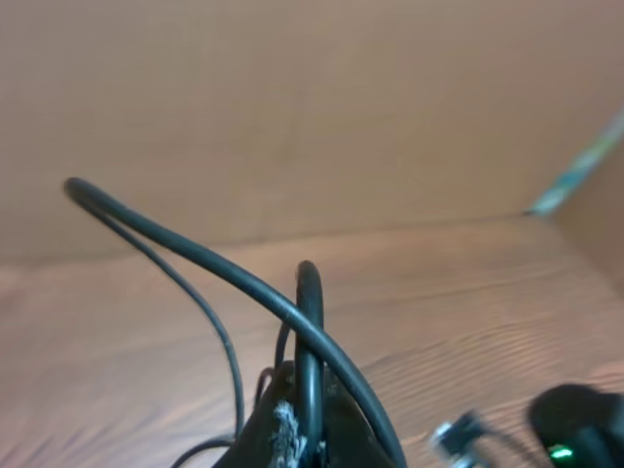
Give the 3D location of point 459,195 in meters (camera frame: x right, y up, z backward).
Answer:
(0.304, 0.079, -0.866)

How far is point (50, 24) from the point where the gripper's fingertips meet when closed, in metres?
0.45

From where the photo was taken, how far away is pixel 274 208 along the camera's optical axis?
69.5 centimetres

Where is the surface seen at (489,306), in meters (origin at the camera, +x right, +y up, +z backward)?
(0.332, -0.135, -0.785)

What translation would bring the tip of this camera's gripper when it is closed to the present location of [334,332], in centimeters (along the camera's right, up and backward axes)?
(3.6, -11.8, -56.1)

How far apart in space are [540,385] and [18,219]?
81.5 cm

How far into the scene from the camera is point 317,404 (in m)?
0.07

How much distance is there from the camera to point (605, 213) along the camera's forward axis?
0.94 meters

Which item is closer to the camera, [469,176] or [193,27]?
[193,27]

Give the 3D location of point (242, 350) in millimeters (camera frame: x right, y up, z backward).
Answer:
(-98, -164, -595)

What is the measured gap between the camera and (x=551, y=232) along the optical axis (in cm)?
101.3

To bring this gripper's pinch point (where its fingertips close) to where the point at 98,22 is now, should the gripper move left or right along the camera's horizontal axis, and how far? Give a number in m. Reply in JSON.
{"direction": "left", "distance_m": 0.205}

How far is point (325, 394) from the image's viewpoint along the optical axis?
0.08 m

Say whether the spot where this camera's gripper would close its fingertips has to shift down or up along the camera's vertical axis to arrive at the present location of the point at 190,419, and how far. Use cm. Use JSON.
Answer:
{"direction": "down", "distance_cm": 19.3}

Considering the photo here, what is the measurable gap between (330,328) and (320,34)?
416 mm

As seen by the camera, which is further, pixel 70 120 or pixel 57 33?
pixel 70 120

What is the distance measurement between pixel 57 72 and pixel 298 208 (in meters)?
0.39

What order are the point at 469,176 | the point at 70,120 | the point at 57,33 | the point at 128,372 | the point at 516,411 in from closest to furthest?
1. the point at 57,33
2. the point at 70,120
3. the point at 128,372
4. the point at 516,411
5. the point at 469,176

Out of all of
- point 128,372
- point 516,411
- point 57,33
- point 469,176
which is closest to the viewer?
point 57,33

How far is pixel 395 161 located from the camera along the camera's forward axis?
2.344ft

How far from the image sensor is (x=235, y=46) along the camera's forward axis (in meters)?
0.47

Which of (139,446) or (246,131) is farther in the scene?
(246,131)

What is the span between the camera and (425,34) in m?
0.54

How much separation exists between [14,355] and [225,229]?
0.32 m

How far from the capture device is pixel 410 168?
0.74m

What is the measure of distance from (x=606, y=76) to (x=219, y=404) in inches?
33.10

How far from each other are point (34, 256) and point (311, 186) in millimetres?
416
